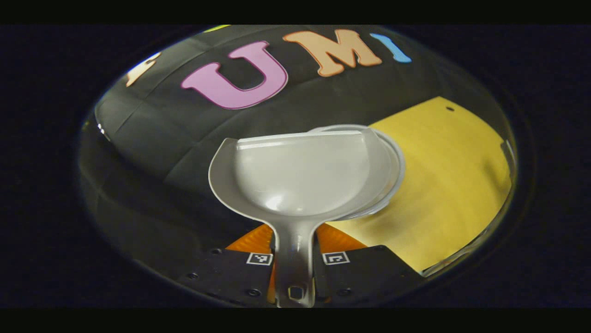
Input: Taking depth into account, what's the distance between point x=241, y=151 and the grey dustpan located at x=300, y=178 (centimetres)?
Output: 9.2 cm
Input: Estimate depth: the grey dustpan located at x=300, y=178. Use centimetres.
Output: 16.7 cm
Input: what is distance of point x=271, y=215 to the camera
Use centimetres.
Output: 13.5 cm
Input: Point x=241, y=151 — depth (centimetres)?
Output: 19.3 cm
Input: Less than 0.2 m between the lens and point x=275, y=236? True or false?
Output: true
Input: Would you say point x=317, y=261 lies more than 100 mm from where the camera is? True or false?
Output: false
